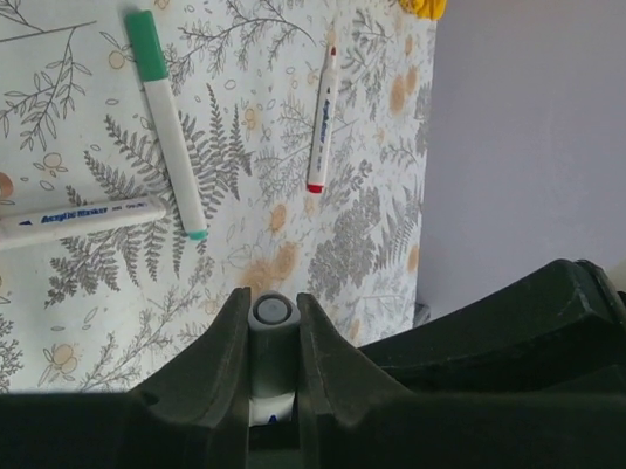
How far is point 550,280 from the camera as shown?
0.148 metres

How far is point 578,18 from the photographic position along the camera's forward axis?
1.876ft

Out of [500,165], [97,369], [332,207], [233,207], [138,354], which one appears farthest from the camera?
[500,165]

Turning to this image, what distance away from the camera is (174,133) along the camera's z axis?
9.98 inches

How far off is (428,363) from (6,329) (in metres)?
0.170

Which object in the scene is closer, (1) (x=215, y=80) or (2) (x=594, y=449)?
(2) (x=594, y=449)

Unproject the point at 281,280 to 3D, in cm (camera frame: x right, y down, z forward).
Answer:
(-2.5, 3.6, 39.4)

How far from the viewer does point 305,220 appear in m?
0.409

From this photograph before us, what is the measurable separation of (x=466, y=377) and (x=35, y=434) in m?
0.142

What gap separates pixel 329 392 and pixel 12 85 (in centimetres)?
18.2

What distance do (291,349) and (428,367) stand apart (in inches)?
2.08

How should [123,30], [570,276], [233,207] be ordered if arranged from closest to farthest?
[570,276] < [123,30] < [233,207]

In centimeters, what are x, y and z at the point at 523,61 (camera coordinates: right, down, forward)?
(25.1, -20.7, 61.4)

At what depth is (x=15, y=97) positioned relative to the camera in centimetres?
18.9

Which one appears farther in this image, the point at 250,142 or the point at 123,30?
the point at 250,142

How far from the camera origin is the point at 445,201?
72.5 centimetres

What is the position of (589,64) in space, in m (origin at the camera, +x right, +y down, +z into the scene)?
(0.311, -0.192, 0.582)

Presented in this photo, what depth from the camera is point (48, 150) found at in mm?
204

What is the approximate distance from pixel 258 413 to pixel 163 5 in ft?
0.666

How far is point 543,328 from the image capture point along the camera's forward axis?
14.2cm

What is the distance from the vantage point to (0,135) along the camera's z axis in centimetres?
18.6

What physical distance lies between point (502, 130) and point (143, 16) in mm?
535

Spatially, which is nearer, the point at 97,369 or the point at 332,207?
the point at 97,369
